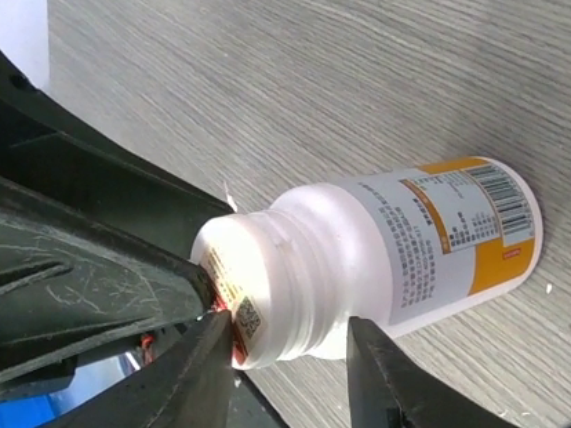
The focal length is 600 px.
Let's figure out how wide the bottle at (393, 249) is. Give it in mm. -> 45 mm.
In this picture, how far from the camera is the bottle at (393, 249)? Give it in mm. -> 153 mm.
